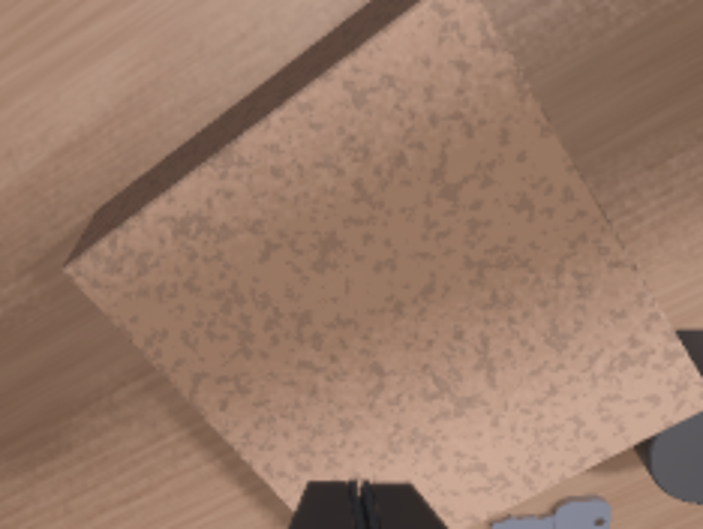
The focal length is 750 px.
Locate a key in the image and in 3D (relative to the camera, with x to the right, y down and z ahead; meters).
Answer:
[563, 521], at (0.076, 0.094, 0.282)

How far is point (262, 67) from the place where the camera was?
0.208 m

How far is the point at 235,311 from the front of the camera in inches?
7.44

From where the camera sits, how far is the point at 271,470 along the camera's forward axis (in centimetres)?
21.1

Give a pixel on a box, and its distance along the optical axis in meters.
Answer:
(392,272), 0.188 meters

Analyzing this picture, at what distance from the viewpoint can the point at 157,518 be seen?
10.72 inches
